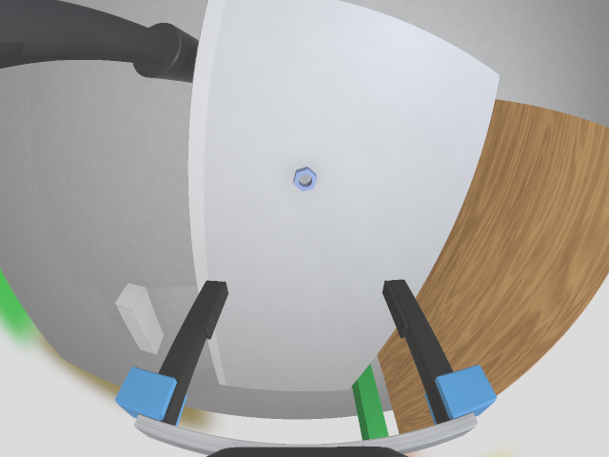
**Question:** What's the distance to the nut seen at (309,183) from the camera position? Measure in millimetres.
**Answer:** 364 millimetres

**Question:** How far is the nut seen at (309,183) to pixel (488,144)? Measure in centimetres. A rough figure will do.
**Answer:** 55 centimetres

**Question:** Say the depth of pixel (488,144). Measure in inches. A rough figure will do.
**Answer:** 20 inches

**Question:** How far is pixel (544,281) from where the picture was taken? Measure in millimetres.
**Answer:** 304 millimetres

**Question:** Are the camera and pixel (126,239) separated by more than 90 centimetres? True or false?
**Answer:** true

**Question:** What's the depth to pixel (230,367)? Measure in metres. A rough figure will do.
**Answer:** 0.65 metres

